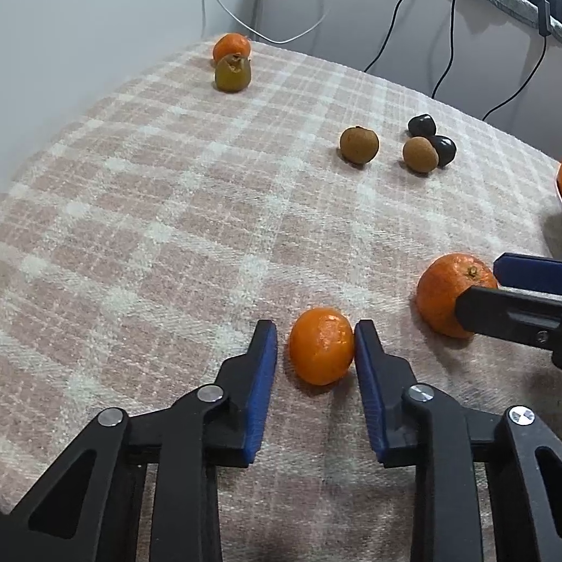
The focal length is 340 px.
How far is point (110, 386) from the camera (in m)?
0.097
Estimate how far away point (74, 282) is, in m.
0.117
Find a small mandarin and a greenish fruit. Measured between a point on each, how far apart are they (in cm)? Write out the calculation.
Small mandarin: pixel (320, 345), depth ≈ 11.1 cm
Greenish fruit: pixel (231, 74), depth ≈ 24.7 cm
Difference in the image plane ≈ 19.0 cm
Depth difference = 24.7 - 11.1 = 13.6 cm
Straight-line distance = √(difference in the image plane² + depth difference²) = √(19.0² + 13.6²) = 23.4 cm
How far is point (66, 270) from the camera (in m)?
0.119
